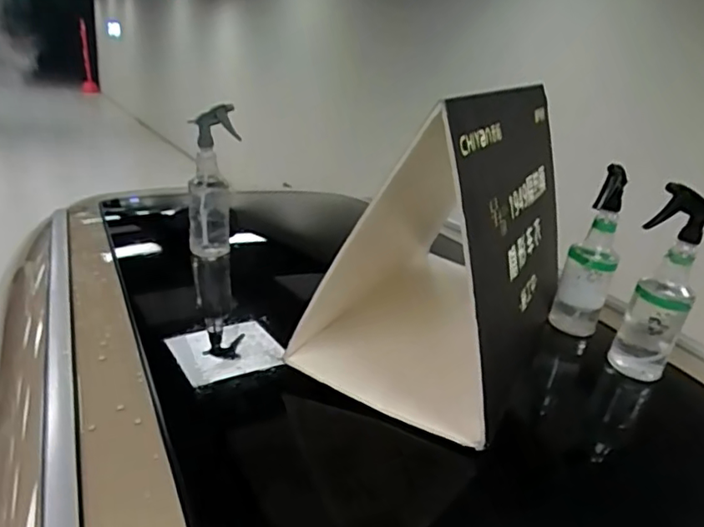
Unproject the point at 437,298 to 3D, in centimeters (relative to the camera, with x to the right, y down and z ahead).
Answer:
(19.3, 8.0, 131.8)

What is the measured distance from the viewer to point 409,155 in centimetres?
67.1

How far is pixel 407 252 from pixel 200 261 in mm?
432

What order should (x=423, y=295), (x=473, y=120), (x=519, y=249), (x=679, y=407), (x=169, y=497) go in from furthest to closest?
1. (x=423, y=295)
2. (x=679, y=407)
3. (x=519, y=249)
4. (x=473, y=120)
5. (x=169, y=497)

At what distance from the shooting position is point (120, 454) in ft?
2.294

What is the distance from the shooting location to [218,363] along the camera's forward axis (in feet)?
5.948

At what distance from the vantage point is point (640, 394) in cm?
99.3

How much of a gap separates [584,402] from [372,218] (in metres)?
0.594

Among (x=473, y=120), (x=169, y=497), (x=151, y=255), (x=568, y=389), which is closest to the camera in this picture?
(x=169, y=497)

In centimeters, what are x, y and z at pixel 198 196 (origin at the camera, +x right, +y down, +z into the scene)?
(-32.0, -14.0, 120.9)

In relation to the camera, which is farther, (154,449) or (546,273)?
(546,273)

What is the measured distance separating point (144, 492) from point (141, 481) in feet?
0.062

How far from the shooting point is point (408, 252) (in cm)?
118.9

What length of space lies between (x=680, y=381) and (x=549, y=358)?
0.246m

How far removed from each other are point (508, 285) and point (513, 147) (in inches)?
8.61

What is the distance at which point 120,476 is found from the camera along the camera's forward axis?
66.7cm

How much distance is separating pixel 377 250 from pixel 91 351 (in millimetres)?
454

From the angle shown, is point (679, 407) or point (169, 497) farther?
point (679, 407)

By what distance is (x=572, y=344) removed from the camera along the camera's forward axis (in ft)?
3.771

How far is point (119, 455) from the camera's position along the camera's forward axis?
699 mm

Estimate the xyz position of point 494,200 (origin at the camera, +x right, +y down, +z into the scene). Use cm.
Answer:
(19.2, -8.5, 78.0)

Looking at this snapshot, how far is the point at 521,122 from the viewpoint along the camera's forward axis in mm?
962
